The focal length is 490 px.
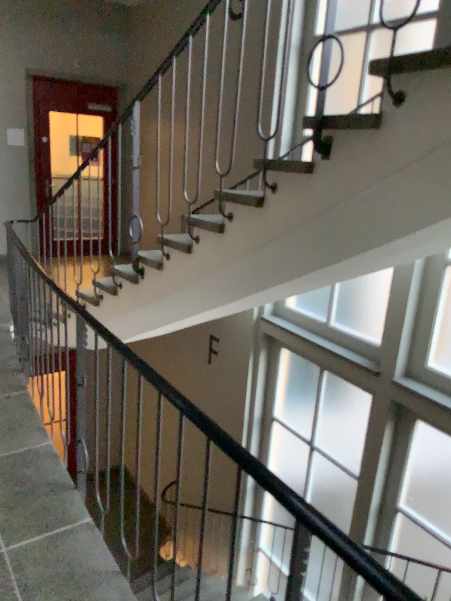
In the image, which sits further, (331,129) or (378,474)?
(378,474)

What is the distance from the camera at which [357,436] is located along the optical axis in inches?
186

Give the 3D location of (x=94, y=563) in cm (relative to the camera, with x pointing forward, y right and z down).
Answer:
(194, -52, 107)

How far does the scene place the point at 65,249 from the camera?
4035mm

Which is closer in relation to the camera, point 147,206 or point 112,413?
point 112,413

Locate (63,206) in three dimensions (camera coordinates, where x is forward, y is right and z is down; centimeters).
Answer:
(399, -131, -71)

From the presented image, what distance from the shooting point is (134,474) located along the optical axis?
182cm

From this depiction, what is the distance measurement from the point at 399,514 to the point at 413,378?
3.91 feet

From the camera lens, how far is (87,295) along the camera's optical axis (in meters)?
3.71

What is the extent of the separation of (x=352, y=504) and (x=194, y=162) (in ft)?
11.1

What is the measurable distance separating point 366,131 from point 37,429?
234cm

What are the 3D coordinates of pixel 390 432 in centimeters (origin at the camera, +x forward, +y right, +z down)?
(407, 137, 115)

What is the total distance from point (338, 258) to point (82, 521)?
1.67 metres

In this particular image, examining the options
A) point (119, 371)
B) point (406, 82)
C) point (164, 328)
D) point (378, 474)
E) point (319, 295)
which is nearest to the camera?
point (406, 82)

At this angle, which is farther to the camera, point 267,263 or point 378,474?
point 378,474

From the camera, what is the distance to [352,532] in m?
4.38

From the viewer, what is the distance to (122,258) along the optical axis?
11.0ft

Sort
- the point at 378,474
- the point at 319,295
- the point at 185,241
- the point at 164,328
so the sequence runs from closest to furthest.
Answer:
the point at 185,241
the point at 164,328
the point at 378,474
the point at 319,295

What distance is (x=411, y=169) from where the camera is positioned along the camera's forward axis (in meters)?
1.62

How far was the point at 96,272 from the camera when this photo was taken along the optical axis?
143 inches

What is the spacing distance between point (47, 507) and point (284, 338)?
3085 millimetres

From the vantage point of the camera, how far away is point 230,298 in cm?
304

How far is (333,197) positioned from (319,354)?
3.04 m
